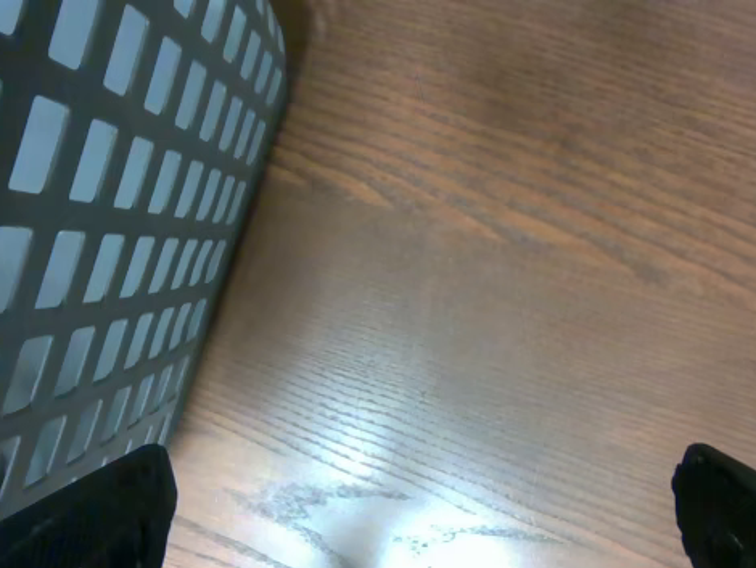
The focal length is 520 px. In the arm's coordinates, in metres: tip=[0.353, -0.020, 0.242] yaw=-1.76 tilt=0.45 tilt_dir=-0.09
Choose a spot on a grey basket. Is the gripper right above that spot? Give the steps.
Grey basket: pixel (90, 107)
Spot straight below the gripper: (437, 339)
Gap right in the picture ≈ -0.103 m
Gap up in the picture ≈ 0.088 m
Picture right, in the arm's axes = (cos(yaw), sin(yaw)) = (cos(-1.76), sin(-1.76)) = (-0.188, -0.982)
Picture up, in the arm's axes = (-sin(yaw), cos(yaw)) = (0.982, -0.188)
Move = gap right × picture right + gap up × picture up = -0.103 × (-0.188, -0.982) + 0.088 × (0.982, -0.188) = (0.106, 0.085) m
Target = tip + move = (0.353, -0.020) + (0.106, 0.085) = (0.459, 0.065) m
Distance to move = √(0.106² + 0.085²) = 0.136 m
Lined up (within 0.02 m)? 0.136 ≥ 0.02, so no
